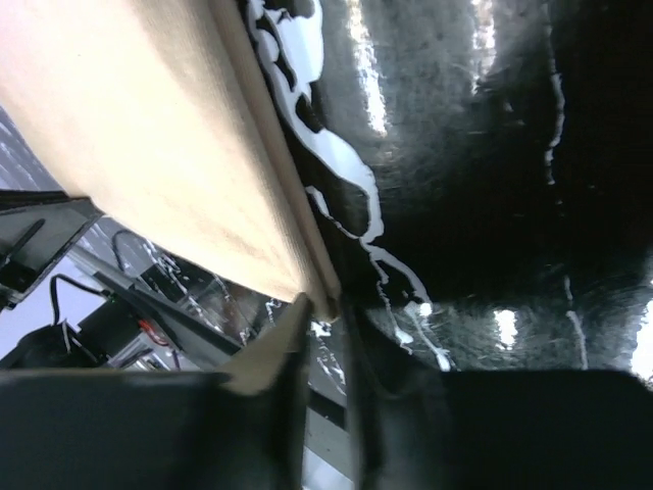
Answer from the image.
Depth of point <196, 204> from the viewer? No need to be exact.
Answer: 16 centimeters.
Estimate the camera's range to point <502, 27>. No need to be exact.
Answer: 6 centimeters.
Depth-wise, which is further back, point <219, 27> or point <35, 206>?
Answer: Point <35, 206>.
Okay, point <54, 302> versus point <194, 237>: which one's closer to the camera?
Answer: Point <194, 237>.
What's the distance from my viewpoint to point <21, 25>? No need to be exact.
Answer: 15 centimeters.
